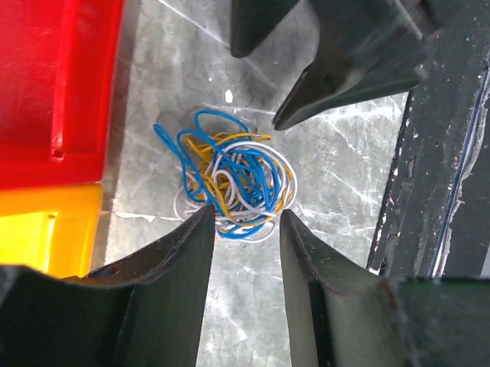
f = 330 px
- Which side border of the image, left or right, has more space between it and the red bin @ 42,150?
- Right.
- If you stood in front of the camera looking at it, would the yellow bin @ 46,225 be on your left?
- No.
